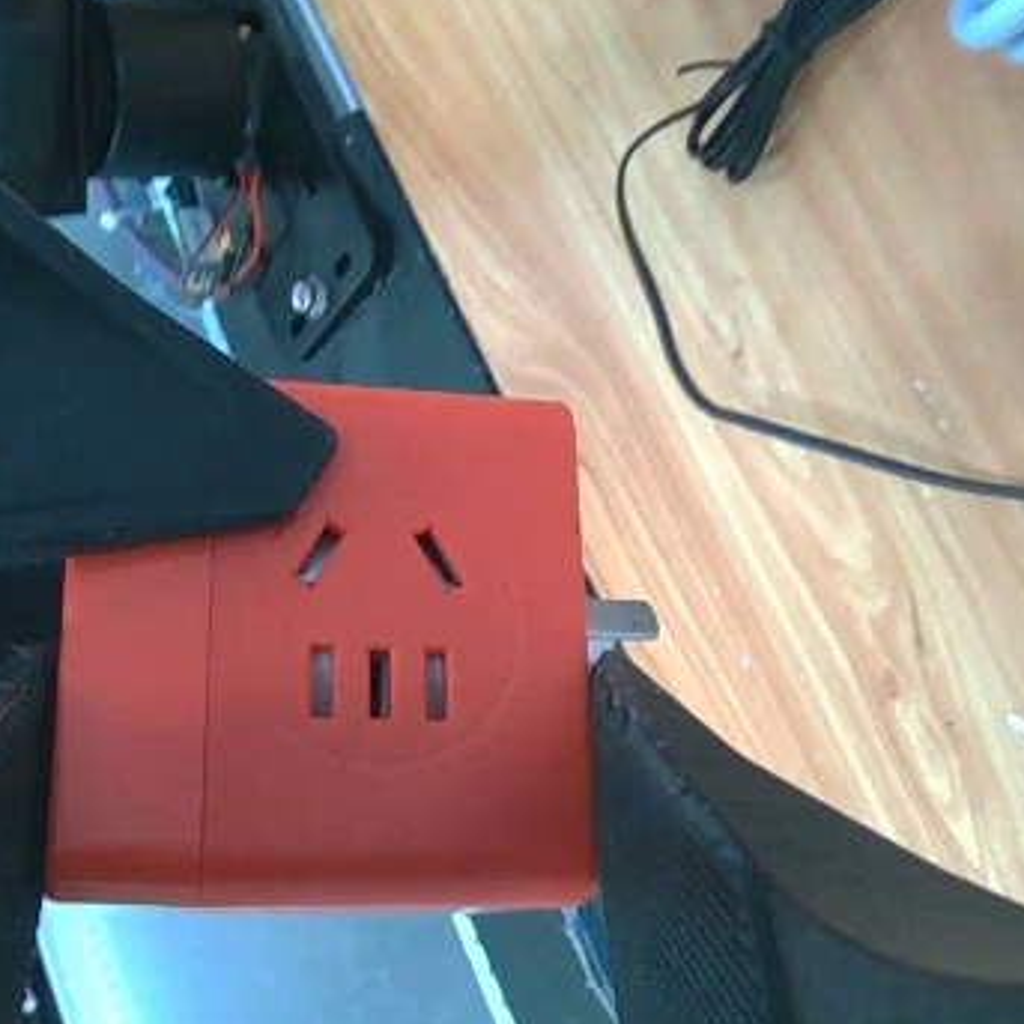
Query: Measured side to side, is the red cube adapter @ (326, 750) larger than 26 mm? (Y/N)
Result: Y
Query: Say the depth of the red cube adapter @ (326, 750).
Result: 13.3 cm
